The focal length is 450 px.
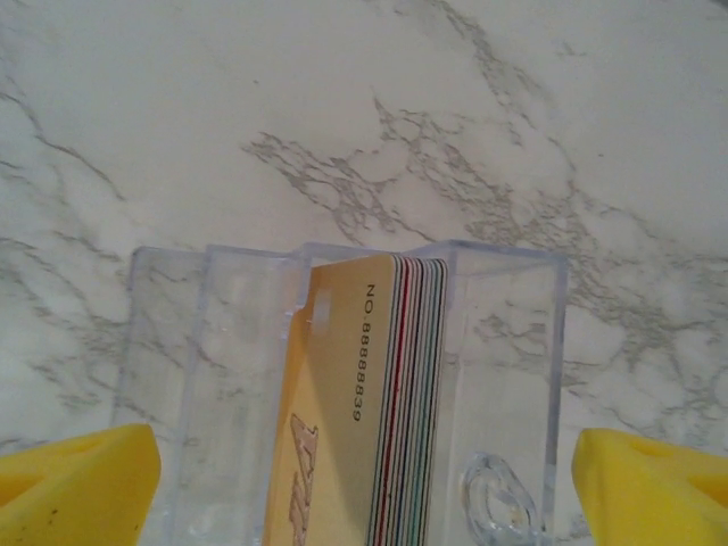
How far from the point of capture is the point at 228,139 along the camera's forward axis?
0.172m

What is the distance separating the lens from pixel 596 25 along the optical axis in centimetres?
20.9

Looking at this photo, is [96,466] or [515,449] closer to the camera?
[96,466]

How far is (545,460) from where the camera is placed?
0.182 m

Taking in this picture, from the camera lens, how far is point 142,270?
161 millimetres

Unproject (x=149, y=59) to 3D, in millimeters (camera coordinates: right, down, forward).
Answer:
(-82, -83, 170)

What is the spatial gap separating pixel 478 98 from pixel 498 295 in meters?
0.086

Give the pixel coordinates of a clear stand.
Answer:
(501, 341)

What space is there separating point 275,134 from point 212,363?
0.297 feet

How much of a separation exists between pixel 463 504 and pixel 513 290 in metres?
0.087

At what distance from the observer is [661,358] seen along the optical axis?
0.197 m

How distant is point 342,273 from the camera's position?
3.66 inches

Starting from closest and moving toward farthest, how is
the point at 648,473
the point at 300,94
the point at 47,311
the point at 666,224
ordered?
the point at 648,473 → the point at 47,311 → the point at 300,94 → the point at 666,224

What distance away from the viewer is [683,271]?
203 mm

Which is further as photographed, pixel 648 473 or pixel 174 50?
pixel 174 50

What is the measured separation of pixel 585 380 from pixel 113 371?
0.185 meters

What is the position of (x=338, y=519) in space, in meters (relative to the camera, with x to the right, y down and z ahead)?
(-0.005, 0.044, 0.081)

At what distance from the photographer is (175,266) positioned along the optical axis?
16.4cm
